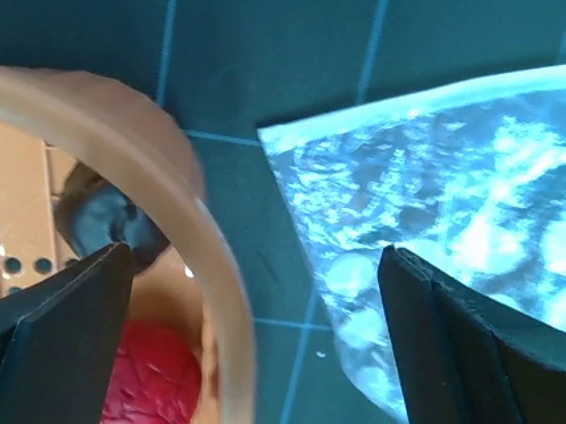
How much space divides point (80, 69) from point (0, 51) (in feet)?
0.13

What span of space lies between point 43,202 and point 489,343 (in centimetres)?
23.7

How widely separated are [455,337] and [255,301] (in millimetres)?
228

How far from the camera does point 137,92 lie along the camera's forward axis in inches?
10.18

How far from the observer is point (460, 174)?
291mm

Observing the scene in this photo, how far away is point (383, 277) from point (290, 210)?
0.15 meters

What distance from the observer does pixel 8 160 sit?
249mm

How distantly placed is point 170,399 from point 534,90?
243 millimetres

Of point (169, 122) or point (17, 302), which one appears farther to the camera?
point (169, 122)

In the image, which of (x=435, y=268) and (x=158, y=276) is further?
(x=158, y=276)

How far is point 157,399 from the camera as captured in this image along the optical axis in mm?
234

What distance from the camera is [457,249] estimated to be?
11.98 inches

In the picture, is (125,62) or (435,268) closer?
(435,268)

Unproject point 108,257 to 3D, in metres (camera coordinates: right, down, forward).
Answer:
(-0.043, 0.011, 0.125)

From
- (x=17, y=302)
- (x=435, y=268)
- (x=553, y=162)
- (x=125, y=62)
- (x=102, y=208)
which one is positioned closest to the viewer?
(x=17, y=302)

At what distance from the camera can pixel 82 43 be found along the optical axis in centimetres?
25.1

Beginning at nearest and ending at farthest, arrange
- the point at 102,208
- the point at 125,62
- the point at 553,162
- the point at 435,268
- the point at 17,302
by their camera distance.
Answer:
1. the point at 17,302
2. the point at 435,268
3. the point at 102,208
4. the point at 125,62
5. the point at 553,162

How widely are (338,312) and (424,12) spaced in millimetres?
177

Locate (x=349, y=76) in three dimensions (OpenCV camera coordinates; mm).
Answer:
(35, -72, 272)

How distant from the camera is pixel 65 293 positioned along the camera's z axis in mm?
100

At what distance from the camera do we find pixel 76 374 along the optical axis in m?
0.10

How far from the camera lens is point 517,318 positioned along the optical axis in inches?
3.64

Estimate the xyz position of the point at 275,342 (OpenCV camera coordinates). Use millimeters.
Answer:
(-5, 81, 325)
